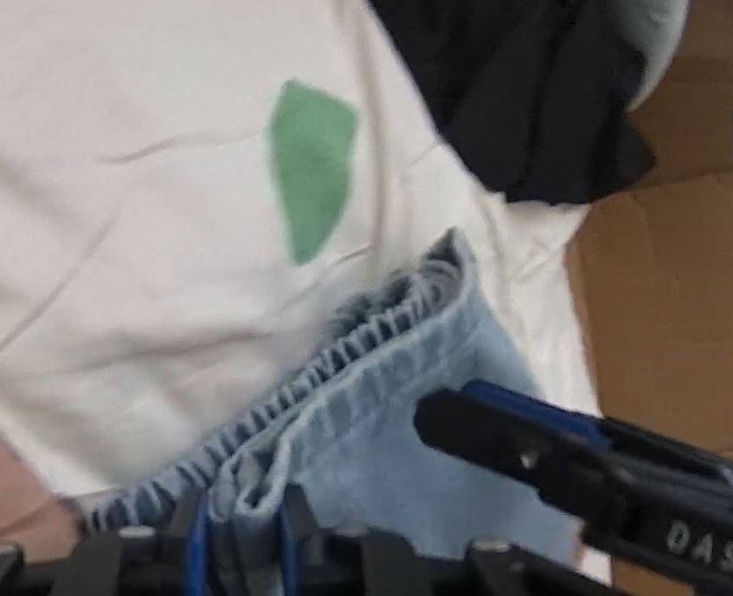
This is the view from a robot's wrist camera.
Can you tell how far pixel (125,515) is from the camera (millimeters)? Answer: Approx. 147 millimeters.
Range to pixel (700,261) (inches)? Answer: Approx. 24.2 inches.
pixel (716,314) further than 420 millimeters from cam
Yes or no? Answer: Yes.
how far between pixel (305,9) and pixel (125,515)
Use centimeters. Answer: Approx. 20.9 centimeters.
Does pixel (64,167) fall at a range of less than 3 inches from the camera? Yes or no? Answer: No.
